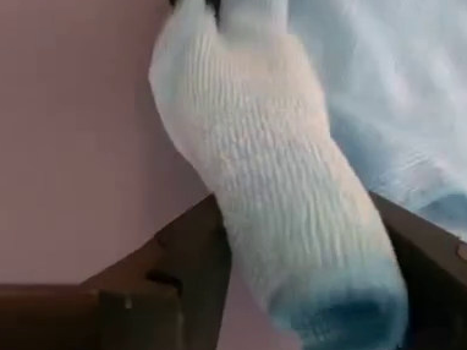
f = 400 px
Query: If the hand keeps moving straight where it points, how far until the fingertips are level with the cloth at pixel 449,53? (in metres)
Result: For the fingertips to be even with the cloth at pixel 449,53, the arm must advance 0.108 meters.
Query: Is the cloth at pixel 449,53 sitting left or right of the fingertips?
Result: Horizontally, the cloth at pixel 449,53 is offset from the gripper to the right.
